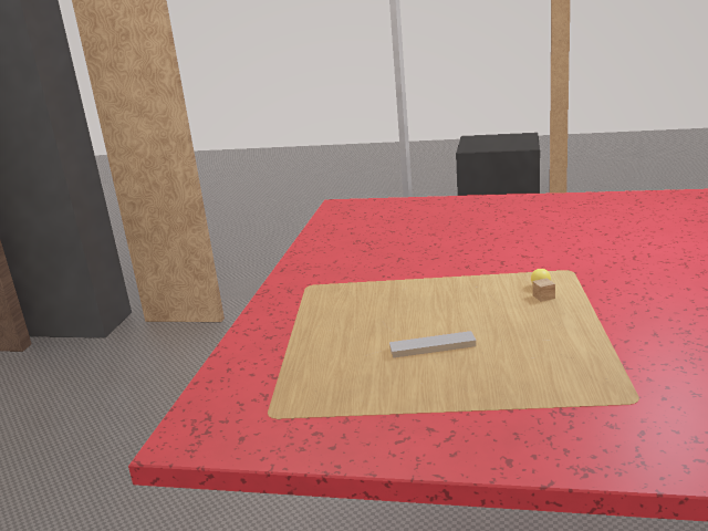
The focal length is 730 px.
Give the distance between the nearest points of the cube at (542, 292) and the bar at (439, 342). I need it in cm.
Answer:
14.3
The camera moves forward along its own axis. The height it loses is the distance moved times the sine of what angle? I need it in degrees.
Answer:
23
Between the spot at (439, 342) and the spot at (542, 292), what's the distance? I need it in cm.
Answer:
19.5
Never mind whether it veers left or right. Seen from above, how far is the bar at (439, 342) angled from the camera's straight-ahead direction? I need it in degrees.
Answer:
86
